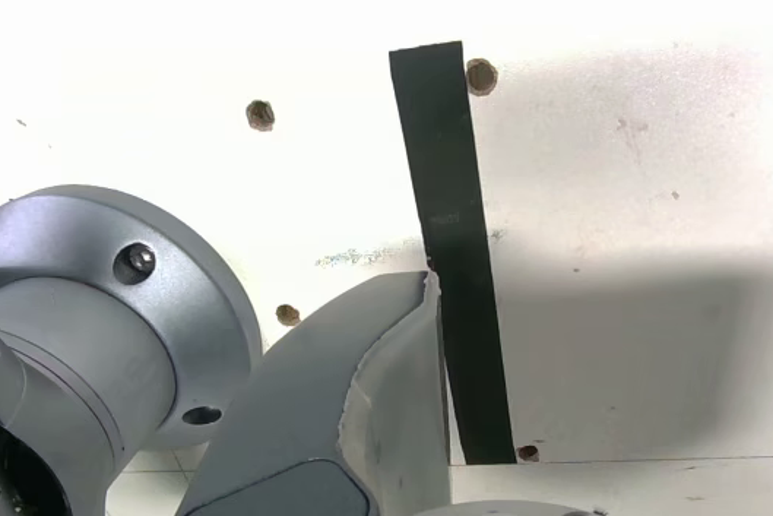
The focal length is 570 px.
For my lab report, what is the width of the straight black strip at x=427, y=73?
1.9 cm
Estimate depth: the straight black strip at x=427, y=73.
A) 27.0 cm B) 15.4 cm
B
